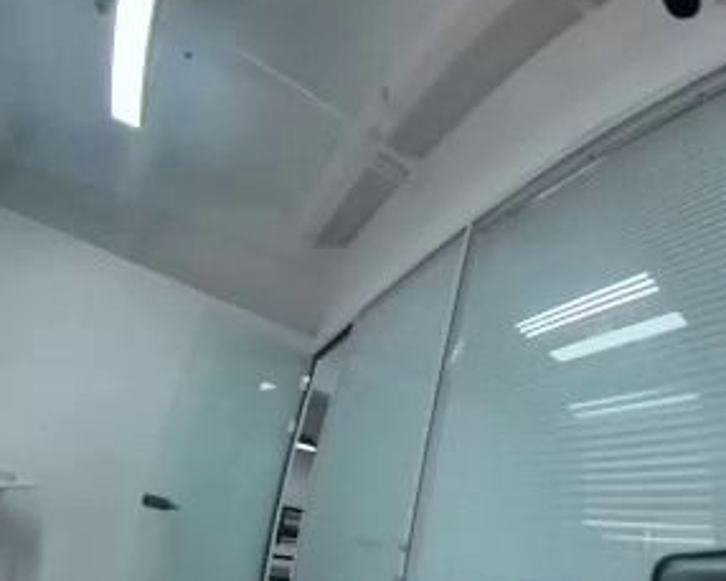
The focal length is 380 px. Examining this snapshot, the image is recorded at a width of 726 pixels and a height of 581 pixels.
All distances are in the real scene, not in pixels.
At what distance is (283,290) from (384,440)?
218.5cm

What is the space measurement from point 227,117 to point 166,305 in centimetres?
132.1

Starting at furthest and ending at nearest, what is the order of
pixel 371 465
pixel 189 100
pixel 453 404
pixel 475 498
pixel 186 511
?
1. pixel 189 100
2. pixel 186 511
3. pixel 371 465
4. pixel 453 404
5. pixel 475 498

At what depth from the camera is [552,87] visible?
4.972 feet

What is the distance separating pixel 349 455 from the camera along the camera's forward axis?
1585 mm

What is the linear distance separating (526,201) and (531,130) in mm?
388

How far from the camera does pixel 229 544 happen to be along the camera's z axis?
2.239 metres

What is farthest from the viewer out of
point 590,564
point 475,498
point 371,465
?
point 371,465

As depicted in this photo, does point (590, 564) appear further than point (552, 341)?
No

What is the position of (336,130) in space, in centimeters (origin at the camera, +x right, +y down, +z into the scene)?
(-20.5, -105.6, 267.8)

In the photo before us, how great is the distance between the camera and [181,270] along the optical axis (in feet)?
9.984

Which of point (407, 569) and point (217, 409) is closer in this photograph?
point (407, 569)

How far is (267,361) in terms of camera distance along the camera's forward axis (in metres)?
2.875

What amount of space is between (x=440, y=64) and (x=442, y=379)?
5.631 feet

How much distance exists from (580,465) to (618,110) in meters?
1.058

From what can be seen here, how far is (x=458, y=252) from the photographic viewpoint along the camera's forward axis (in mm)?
1530

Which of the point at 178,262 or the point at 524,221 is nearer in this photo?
the point at 524,221

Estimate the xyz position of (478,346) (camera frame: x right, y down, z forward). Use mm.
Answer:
(333, 156, 1093)

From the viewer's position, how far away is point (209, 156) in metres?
3.126

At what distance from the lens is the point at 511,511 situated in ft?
2.237

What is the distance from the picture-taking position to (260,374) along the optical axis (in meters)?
2.810

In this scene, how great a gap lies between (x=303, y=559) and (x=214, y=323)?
1.728m

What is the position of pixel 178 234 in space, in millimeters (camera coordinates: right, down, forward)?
(-1422, -467, 3141)
